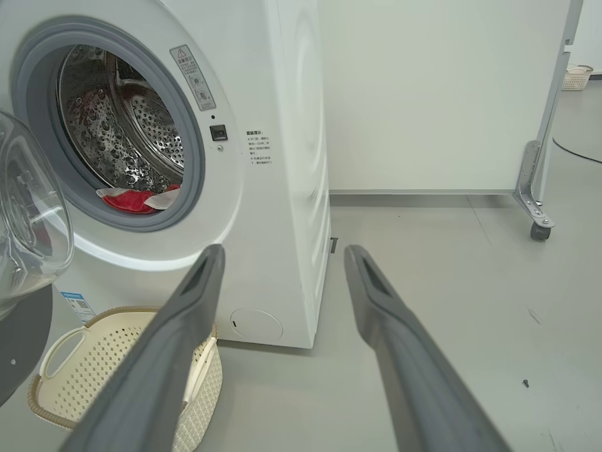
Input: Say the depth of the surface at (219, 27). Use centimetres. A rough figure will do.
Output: 34 centimetres
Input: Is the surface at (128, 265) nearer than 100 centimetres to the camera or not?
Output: yes
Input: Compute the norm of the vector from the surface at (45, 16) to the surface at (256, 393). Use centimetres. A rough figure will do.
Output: 67 centimetres
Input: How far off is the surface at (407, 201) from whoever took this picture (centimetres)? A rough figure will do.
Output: 117 centimetres
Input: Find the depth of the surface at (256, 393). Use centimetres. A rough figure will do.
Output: 56 centimetres
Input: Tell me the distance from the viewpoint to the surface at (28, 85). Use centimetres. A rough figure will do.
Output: 43 centimetres
